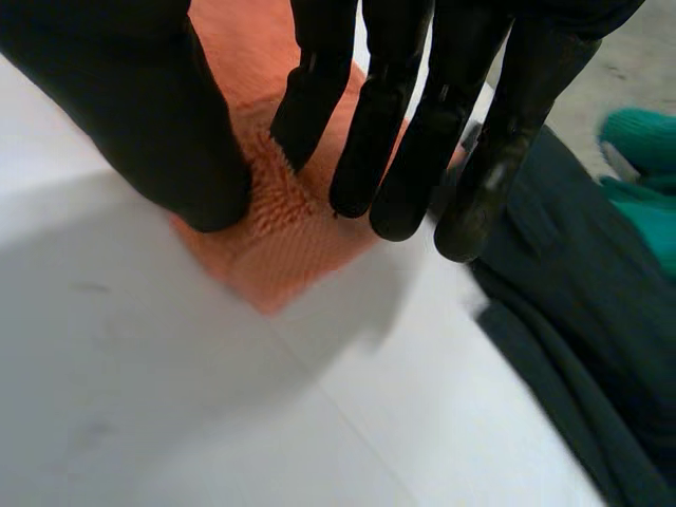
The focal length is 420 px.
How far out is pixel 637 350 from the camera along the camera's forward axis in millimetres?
169

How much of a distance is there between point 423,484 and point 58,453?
0.319ft

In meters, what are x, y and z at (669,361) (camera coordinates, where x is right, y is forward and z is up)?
(0.135, 0.166, -0.045)

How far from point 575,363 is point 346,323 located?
109 mm

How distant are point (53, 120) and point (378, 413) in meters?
0.13

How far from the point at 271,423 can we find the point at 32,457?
0.05 m

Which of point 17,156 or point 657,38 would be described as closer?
point 17,156

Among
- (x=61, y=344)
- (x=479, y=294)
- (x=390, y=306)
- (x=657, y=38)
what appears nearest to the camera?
(x=61, y=344)

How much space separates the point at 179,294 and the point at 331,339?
0.164 ft

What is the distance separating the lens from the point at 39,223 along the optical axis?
0.10m

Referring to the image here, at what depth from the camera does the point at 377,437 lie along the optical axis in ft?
0.41

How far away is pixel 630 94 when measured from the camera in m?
0.49

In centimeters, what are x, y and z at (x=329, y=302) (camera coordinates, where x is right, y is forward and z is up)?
(-0.2, 14.4, -1.8)

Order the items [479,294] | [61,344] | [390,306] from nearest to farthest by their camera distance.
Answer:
[61,344] < [390,306] < [479,294]

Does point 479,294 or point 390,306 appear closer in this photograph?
point 390,306

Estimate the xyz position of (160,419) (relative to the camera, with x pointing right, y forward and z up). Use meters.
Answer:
(-0.040, 0.094, -0.039)

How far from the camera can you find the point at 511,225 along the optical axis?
0.19 meters

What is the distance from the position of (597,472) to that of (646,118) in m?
0.21

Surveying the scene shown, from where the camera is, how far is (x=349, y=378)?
13.1cm

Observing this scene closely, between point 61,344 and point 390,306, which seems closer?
point 61,344

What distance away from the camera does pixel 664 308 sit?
169 millimetres

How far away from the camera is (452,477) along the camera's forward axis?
13.3 centimetres

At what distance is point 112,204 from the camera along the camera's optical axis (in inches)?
4.59
